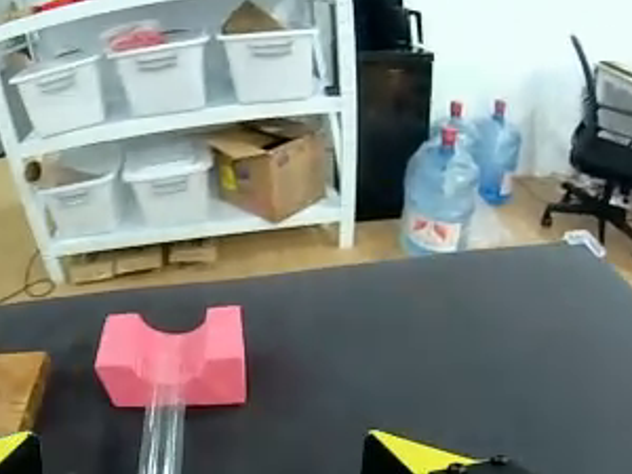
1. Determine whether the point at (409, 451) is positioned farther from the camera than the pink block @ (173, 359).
No
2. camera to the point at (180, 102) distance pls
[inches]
51.1 inches
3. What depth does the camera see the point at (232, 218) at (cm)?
156.3 centimeters
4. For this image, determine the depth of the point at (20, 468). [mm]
74 millimeters
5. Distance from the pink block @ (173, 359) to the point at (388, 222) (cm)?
170.3 centimeters
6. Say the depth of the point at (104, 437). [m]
0.209 meters
